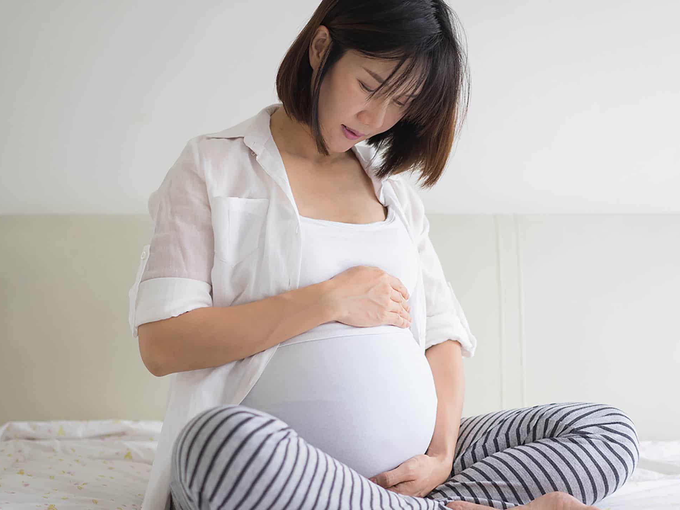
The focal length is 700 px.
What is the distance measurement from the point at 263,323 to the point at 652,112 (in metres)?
1.29

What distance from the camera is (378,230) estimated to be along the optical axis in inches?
40.5

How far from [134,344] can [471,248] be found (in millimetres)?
773

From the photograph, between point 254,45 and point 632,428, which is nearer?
point 632,428

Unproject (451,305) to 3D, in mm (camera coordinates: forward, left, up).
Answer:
(1153, -185, -83)

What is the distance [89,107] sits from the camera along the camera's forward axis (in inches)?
67.1

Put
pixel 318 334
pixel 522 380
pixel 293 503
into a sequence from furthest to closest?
pixel 522 380 → pixel 318 334 → pixel 293 503

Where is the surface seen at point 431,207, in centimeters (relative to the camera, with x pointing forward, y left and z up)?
(172, -23, 12)

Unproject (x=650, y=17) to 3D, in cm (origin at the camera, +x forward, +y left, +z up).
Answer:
(170, -77, 59)

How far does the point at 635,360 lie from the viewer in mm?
1498

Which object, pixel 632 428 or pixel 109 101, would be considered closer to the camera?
pixel 632 428

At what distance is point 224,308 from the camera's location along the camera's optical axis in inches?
34.1

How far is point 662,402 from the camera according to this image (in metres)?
1.48

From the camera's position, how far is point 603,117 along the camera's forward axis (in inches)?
66.9

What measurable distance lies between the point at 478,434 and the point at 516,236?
0.66m

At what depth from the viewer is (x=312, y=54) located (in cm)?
96

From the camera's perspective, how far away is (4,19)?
1.70 meters

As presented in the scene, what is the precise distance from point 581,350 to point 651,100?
663mm

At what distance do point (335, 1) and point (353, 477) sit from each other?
611 mm

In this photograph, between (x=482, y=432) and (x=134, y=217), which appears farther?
(x=134, y=217)

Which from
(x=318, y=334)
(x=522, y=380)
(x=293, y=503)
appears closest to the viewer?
(x=293, y=503)

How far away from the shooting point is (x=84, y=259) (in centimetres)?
157

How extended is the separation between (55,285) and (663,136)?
4.81ft
